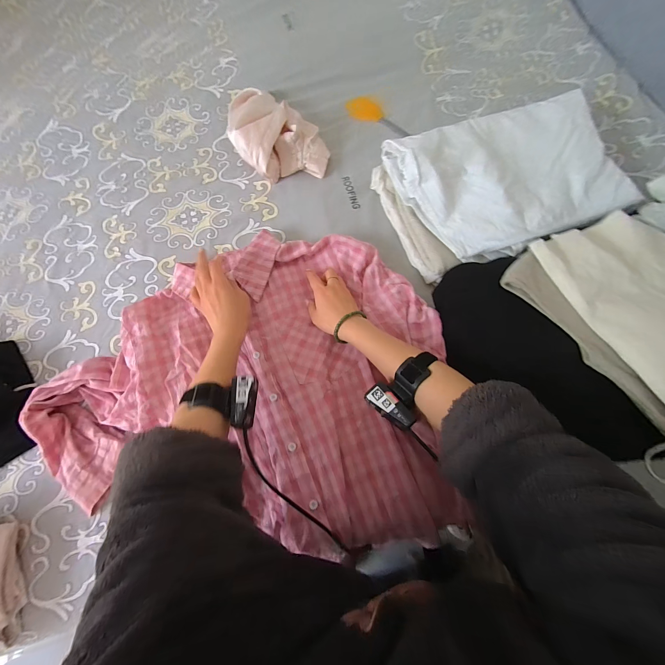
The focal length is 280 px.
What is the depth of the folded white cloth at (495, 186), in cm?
50.3
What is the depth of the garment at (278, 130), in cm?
60.2
